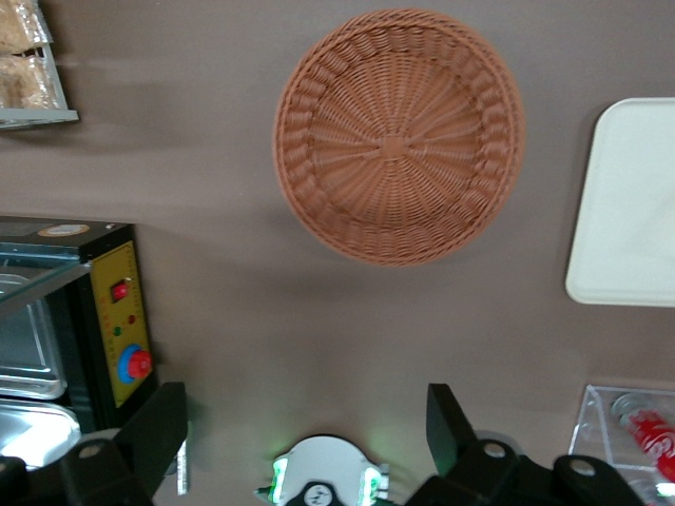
Prompt: Along the viewing direction, how far away is the point at (252,258)? In m, please. Round it.
Response: 0.61 m

Prompt: Less than 0.35 m from the camera: is that where the point at (480,279) is? Write 1 for yes and 0 for no.
Response: 0

Prompt: Who is nearer to the camera, the point at (292,295) or the point at (182,452)?
Response: the point at (292,295)

Prompt: The point at (292,295) to the point at (480,279), how far? In m, please. Round it.
Response: 0.28 m

Prompt: Depth of the point at (579,65) from the viewer? In m, please. Round it.
Response: 0.48 m

Prompt: How far is the point at (182,452) located from the point at (656,50)? In m, please. Round it.
Response: 0.93 m

Prompt: The point at (656,50): less than 0.3 m from camera? Write 1 for yes and 0 for no.
Response: 0

